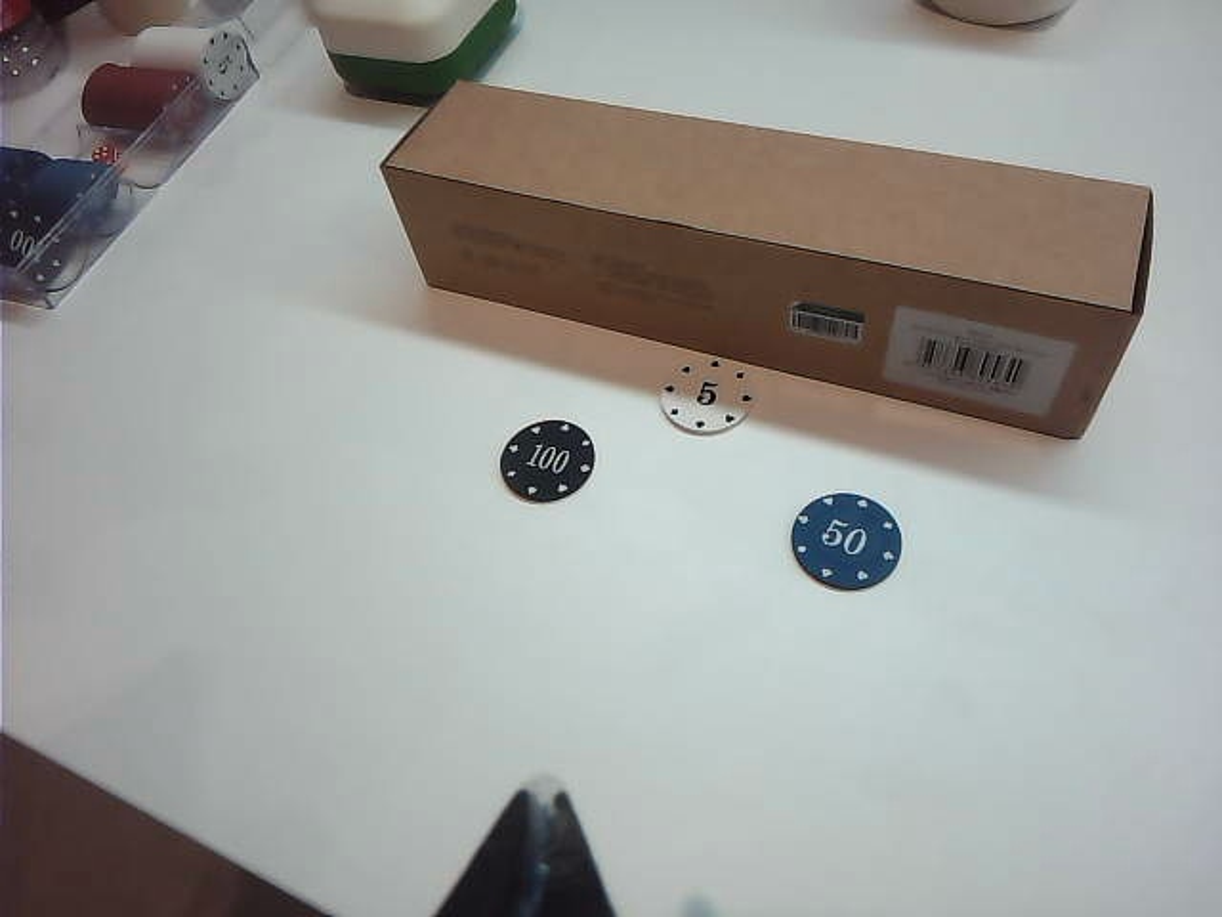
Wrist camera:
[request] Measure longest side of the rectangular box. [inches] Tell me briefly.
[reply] About 11.4 inches, I think.
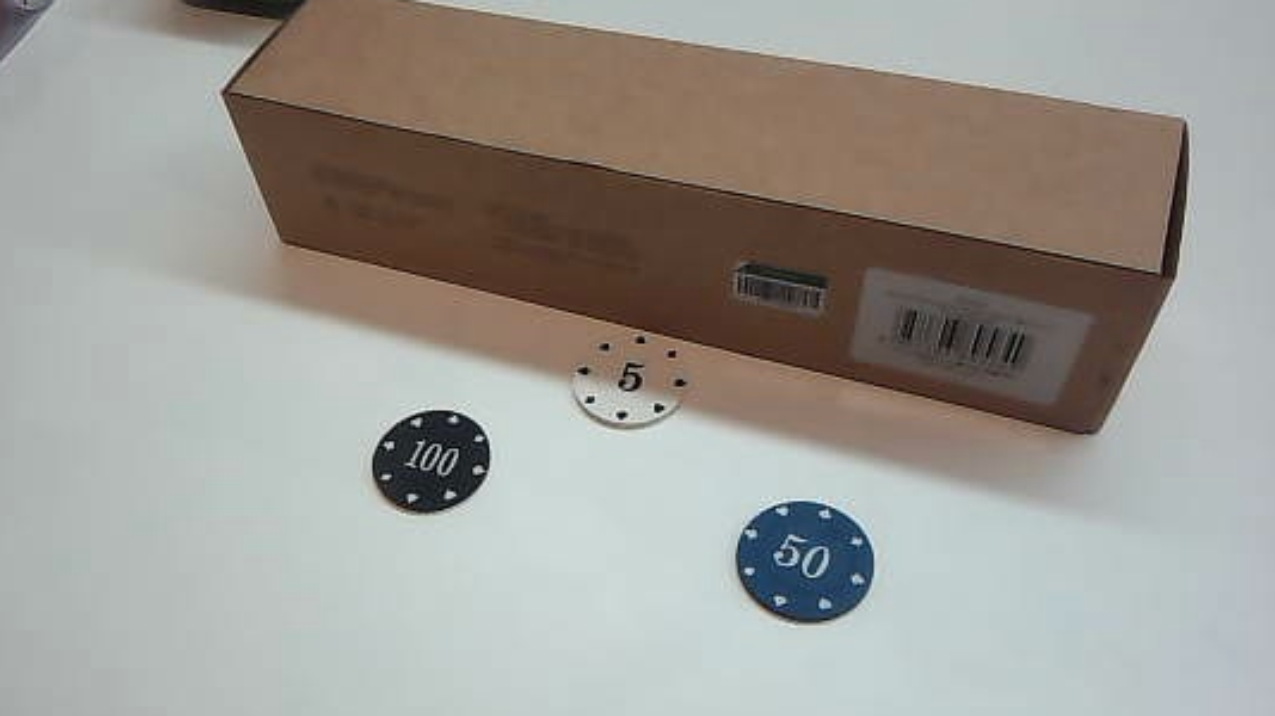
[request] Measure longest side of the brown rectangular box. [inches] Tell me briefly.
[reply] About 11.3 inches, I think.
